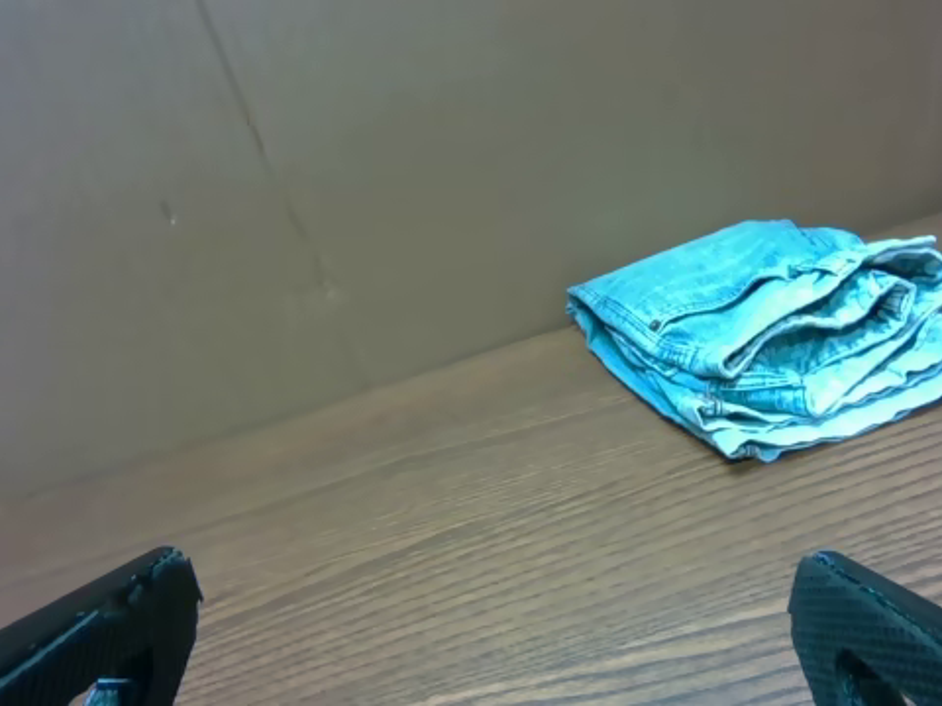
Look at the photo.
(1) Is the greyish-blue cloth at (776, 332) positioned to the left or right of the gripper in this frame? Tell me briefly.
Solution: I'd say right.
(2) Determine if the end effector, advanced 20 centimetres along its pointing direction, would still be short of the greyish-blue cloth at (776, 332).
Solution: yes
